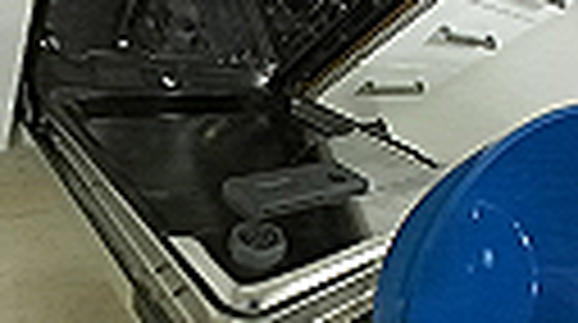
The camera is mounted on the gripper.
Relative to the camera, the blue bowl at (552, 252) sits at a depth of 8.7 in.
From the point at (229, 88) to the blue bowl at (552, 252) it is 35.6 in.
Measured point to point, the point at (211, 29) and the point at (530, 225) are 40.3 in apart.
